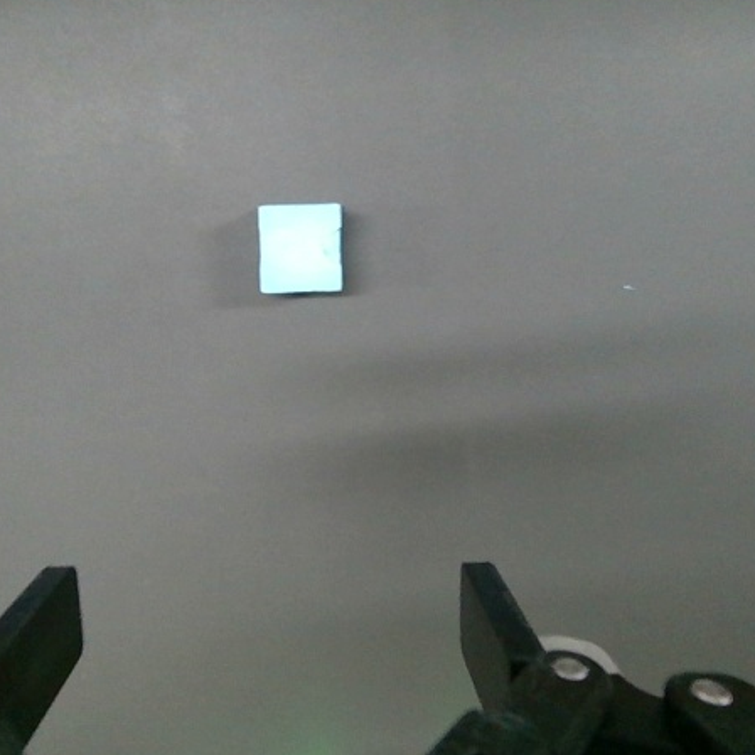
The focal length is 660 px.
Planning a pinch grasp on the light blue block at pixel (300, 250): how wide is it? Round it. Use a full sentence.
The light blue block at pixel (300, 250) is roughly 6 centimetres across.
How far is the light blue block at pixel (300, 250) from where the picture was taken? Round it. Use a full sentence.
Looking through the camera, the light blue block at pixel (300, 250) is about 47 centimetres away.
